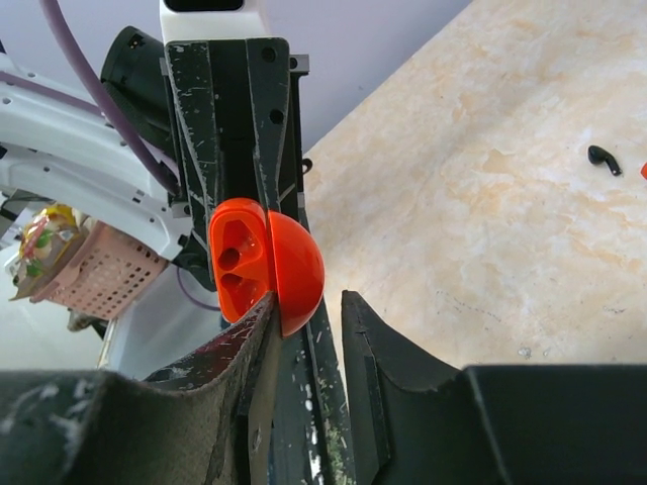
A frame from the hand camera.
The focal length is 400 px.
<question>Tell me how far into the scene the surface at [418, 47] sits, measured from the camera. No need to be exact.</question>
<answer>about 679mm</answer>
<question>Which would the camera see as farther away: the surface at [446, 346] or the surface at [135, 329]?</question>
<answer>the surface at [135, 329]</answer>
<question>depth check: the surface at [227, 274] beyond the surface at [145, 290]? Write 1 for yes and 0 for no.</question>
<answer>0</answer>
<question>How far off is the surface at [184, 87] from whoever took this picture? No need to be exact.</question>
<answer>about 191mm</answer>
<question>Camera distance of the surface at [20, 137]? No need to be exact.</question>
<answer>about 346mm</answer>
<question>How far is the surface at [20, 137] from the surface at [135, 329]? No need to be exact.</question>
<answer>about 564mm</answer>
<question>What's the straight distance from the surface at [418, 47] over to the surface at [446, 346]? No need to be exact.</question>
<answer>about 550mm</answer>
